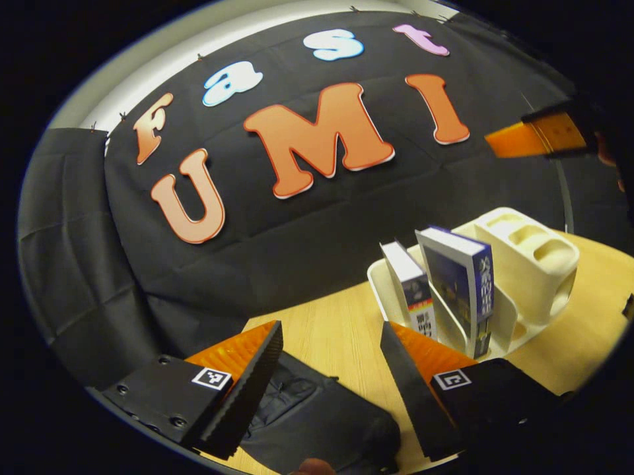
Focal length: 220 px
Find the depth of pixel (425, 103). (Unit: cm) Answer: about 46.1 centimeters
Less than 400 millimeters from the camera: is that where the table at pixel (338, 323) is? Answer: nope
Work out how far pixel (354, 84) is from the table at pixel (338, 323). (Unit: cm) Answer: about 79.9 centimeters
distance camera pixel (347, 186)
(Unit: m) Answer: about 0.585 meters
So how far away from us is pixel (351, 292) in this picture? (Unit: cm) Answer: about 68.0 centimeters
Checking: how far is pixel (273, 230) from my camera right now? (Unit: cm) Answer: about 65.0 centimeters
